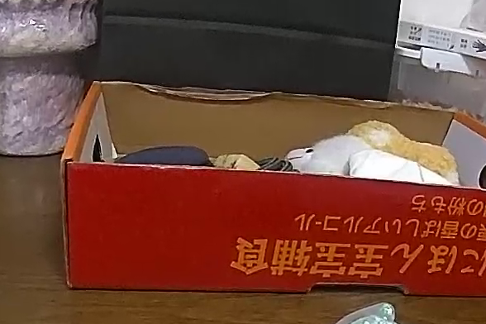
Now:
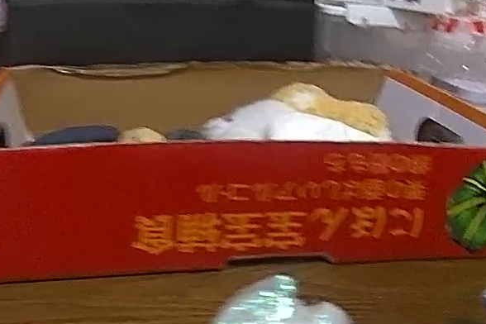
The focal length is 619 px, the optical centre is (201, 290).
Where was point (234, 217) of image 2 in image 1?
[324, 246]
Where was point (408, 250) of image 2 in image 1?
[474, 287]
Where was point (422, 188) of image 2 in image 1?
out of view
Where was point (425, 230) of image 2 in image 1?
out of view
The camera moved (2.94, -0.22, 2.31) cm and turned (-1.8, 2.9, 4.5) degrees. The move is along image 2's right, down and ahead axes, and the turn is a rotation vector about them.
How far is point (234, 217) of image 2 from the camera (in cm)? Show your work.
Match in image 1: (324, 246)
Lens distortion: small
Corrected for the turn = (324, 246) rotated by (1.8, -2.9, -4.5) degrees = (288, 219)
Disparity in x = 288 - 234 = 54 px
Pixels from centre = 288 - 201 = 87 px
Depth = (focal length · move right - pixels from centre · move ahead) / disparity = (619 · 2.94 - 87 · 2.31) / 54 = (1819.86 - 200.97) / 54 = 1618.89 / 54 = 30.0 cm
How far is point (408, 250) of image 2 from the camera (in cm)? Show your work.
Match in image 1: (474, 287)
Lens distortion: too large to triangulate
Depth ≈ 32.9 cm
